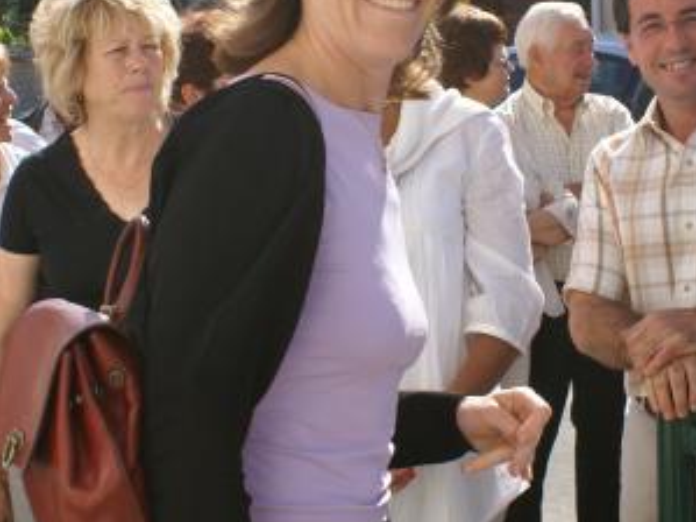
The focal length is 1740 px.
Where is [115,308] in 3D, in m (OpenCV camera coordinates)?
(-0.31, 0.06, 2.35)

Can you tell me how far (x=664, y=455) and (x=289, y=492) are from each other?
1.32m

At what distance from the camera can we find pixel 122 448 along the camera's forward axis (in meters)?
2.00

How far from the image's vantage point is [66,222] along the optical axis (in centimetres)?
378

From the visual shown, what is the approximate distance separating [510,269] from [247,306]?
1890 millimetres

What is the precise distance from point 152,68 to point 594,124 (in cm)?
271

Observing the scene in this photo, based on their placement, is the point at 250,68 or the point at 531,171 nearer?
the point at 250,68

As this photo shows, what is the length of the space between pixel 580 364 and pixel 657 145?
258 centimetres

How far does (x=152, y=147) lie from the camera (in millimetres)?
3954

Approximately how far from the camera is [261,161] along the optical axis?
1960 millimetres

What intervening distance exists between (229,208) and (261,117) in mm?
124

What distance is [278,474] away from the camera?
2.06 m

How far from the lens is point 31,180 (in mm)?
3859

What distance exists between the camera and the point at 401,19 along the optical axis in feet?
7.26

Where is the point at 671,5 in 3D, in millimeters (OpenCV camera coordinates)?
(740, -583, 3969)

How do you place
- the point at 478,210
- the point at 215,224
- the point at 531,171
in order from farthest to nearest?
the point at 531,171 → the point at 478,210 → the point at 215,224

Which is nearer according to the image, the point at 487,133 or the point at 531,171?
the point at 487,133

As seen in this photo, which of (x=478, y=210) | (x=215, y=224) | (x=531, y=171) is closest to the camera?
(x=215, y=224)

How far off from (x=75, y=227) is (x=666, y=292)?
1344 mm

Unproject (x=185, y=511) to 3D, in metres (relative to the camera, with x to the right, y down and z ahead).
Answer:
(-0.18, 0.27, 1.93)

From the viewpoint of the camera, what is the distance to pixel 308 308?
204 cm

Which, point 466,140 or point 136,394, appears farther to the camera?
point 466,140

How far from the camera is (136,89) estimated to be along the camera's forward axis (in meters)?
4.00
